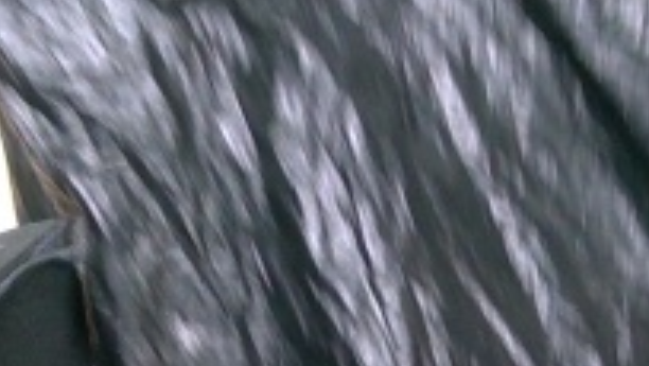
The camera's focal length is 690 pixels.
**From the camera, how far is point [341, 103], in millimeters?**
104

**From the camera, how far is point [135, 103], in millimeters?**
106

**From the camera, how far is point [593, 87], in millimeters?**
104

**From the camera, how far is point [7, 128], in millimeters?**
105

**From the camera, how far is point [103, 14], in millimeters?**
111

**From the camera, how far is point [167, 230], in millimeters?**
100

